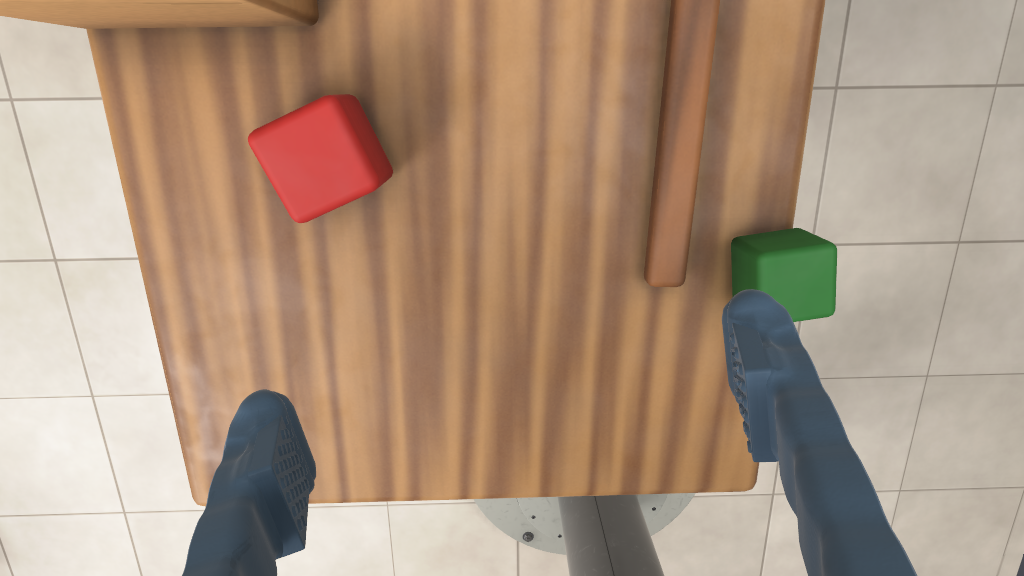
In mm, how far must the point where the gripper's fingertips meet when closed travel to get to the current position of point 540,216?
220

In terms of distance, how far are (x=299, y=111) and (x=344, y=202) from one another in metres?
0.05

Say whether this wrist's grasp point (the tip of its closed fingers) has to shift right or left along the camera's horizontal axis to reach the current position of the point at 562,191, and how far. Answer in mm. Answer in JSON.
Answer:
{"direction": "right", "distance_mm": 33}

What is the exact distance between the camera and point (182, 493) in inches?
52.14

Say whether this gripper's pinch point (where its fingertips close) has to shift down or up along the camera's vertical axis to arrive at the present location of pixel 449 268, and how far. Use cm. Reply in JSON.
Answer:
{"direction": "up", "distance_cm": 4.3}

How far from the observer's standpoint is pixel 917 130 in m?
1.11

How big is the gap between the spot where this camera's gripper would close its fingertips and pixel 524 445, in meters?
0.28

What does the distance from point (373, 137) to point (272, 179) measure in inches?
2.54

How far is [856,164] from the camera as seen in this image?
112.5cm

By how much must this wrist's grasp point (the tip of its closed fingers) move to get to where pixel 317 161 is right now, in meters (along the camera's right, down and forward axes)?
(-0.104, -0.097, 0.138)

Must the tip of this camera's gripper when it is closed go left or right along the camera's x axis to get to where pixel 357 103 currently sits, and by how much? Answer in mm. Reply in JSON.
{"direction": "left", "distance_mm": 91}

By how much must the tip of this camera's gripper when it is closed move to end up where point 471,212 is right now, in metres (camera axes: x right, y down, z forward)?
(-0.026, -0.078, 0.204)

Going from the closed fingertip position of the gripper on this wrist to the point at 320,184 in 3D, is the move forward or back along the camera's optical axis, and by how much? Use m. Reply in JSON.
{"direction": "forward", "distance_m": 0.142}

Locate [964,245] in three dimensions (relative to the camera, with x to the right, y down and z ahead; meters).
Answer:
(0.917, -0.086, 1.183)

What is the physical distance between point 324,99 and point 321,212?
0.197ft

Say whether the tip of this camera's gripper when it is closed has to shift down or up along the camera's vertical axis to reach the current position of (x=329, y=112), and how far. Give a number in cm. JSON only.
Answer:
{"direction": "up", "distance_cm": 12.1}

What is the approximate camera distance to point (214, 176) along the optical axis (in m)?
0.37

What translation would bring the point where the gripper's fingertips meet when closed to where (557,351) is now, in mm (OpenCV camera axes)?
(32, 15, 237)

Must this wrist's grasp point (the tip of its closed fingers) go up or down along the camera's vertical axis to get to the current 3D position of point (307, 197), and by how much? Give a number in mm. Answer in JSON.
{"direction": "up", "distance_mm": 79}

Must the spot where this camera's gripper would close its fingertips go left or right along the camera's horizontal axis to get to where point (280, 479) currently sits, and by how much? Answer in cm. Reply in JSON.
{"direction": "left", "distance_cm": 5.5}
